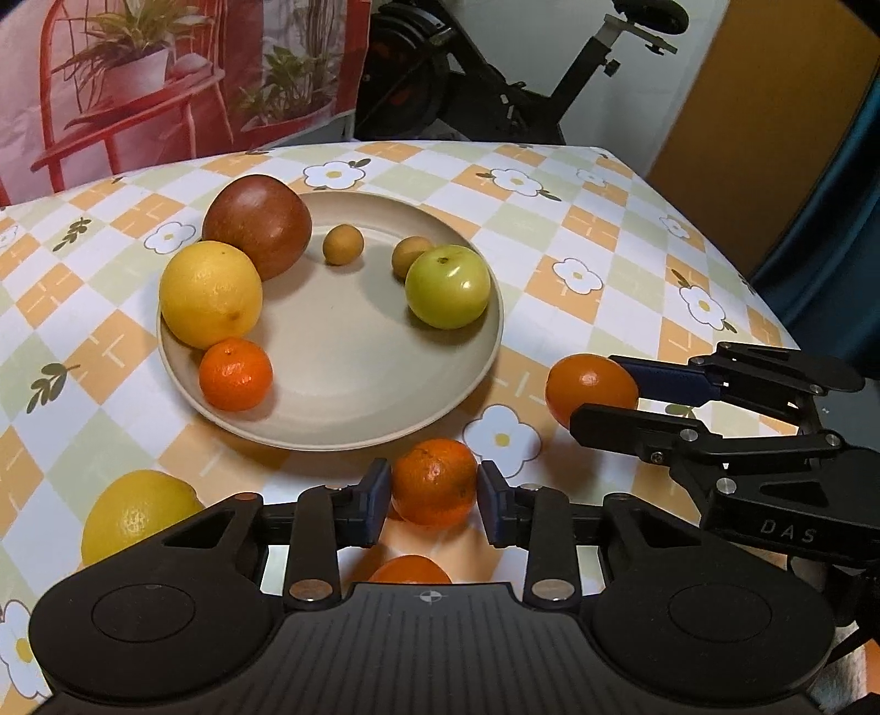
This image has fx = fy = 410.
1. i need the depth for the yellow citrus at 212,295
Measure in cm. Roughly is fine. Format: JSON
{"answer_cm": 17}
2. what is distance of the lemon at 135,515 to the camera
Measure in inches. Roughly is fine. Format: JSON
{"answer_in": 4}
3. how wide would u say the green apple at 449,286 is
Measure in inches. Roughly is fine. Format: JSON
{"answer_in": 2}
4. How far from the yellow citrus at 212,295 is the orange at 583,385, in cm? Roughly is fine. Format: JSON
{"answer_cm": 17}
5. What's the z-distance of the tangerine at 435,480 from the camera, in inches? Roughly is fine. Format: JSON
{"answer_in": 6}
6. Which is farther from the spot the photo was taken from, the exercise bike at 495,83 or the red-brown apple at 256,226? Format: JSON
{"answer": "exercise bike"}
